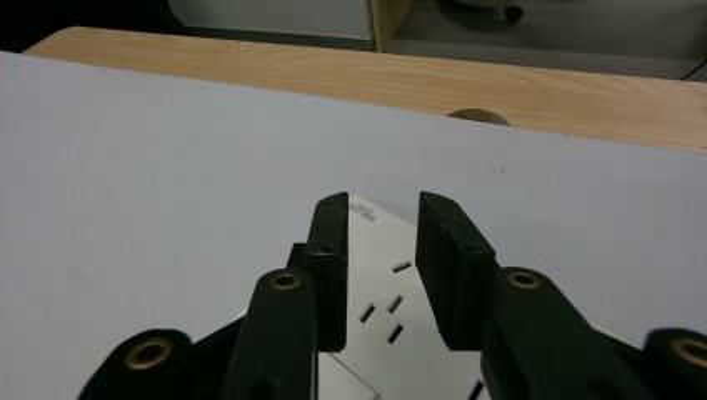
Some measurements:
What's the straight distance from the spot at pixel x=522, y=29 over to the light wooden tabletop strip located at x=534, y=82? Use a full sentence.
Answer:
The real-world distance between the spot at pixel x=522, y=29 and the light wooden tabletop strip located at x=534, y=82 is approximately 134.0 cm.
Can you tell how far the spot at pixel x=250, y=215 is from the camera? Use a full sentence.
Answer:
The estimated depth of the spot at pixel x=250, y=215 from the camera is 20.4 cm.
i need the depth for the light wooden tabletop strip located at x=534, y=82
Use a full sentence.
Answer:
The light wooden tabletop strip located at x=534, y=82 appears at a camera distance of 27.3 cm.
